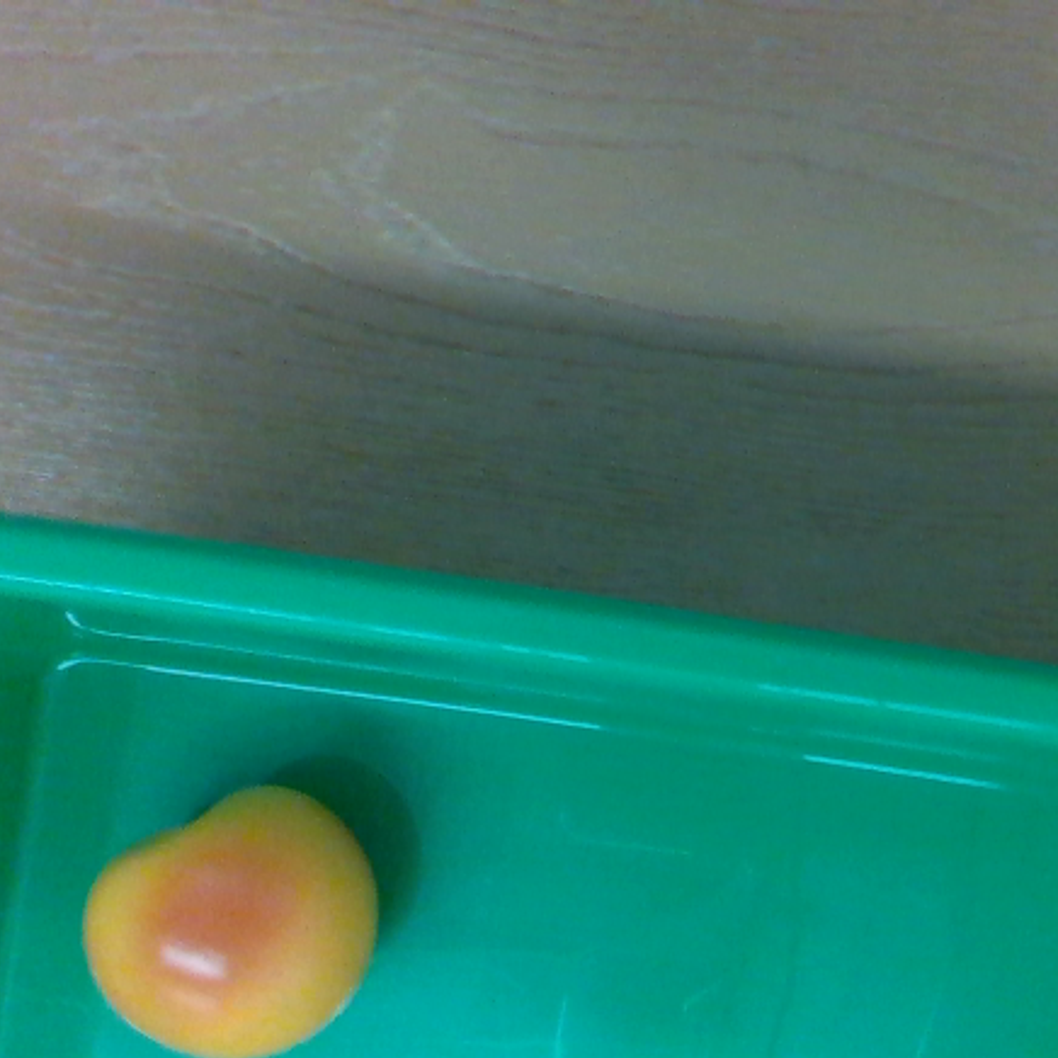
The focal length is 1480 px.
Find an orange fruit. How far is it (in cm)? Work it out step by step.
Location: (229, 925)
Edge pixels: (181, 827), (297, 1043)
Span in pixels = sqrt((297 - 181)^2 + (1043 - 827)^2) = 245 px
Real span: about 5.4 cm
Depth = focal length * real span / span in pixels = 1480 * 5.4 / 245 = 32.6 cm
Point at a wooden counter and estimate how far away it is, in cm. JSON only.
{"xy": [709, 294], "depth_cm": 37.5}
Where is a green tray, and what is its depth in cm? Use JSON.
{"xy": [734, 685], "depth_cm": 24.3}
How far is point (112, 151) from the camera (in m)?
0.368
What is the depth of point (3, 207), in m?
0.367
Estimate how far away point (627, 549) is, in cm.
37.6
